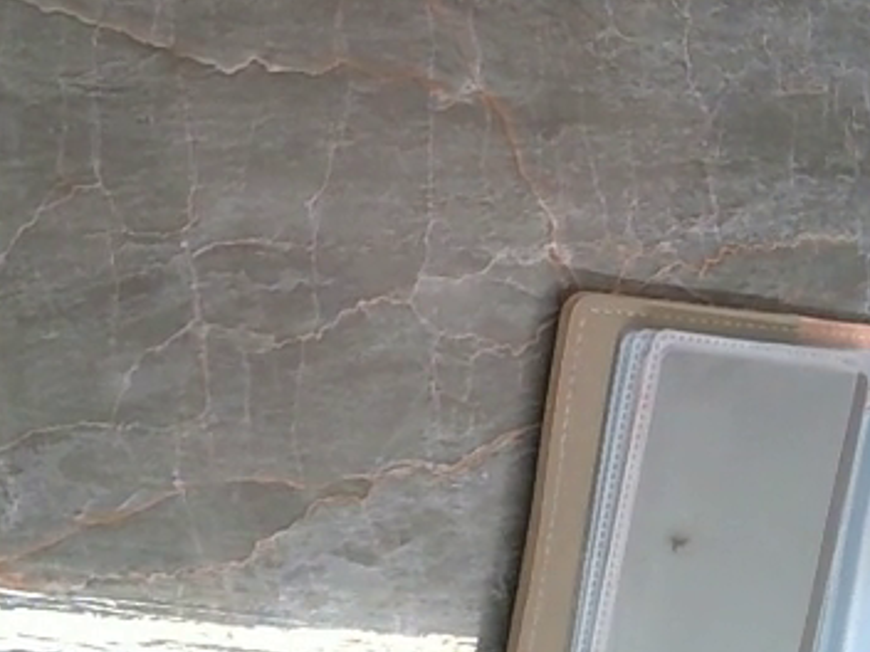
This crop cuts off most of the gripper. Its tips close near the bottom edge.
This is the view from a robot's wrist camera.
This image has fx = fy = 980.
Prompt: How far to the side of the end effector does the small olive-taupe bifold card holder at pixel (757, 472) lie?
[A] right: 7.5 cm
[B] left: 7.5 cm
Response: A

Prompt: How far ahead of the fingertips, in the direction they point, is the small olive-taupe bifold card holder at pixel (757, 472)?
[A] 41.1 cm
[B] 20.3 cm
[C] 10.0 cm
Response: C

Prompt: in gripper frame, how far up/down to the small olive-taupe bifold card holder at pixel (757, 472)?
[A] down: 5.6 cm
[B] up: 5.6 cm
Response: A

